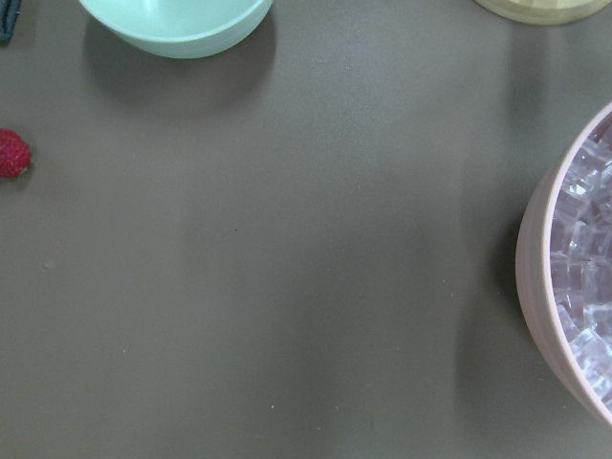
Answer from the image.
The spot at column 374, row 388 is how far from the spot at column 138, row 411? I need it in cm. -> 14.8
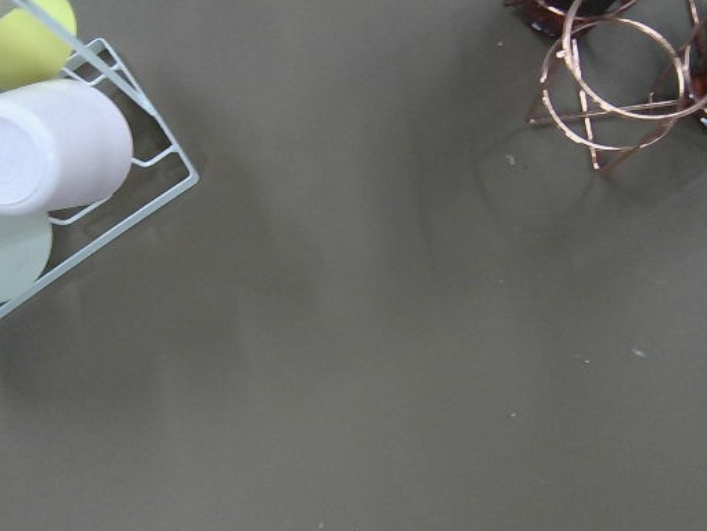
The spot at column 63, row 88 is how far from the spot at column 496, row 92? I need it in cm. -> 28.5
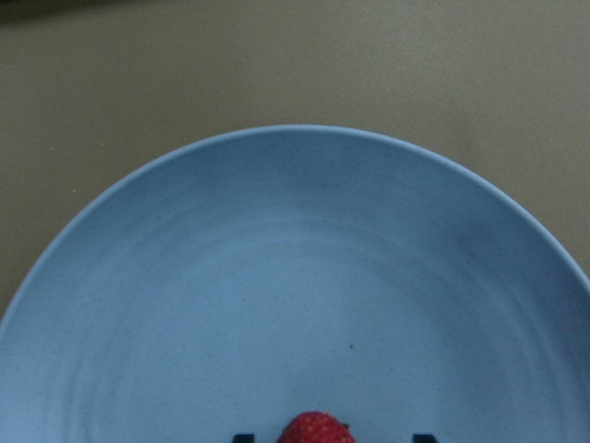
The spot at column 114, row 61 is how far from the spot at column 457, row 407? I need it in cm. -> 20.6
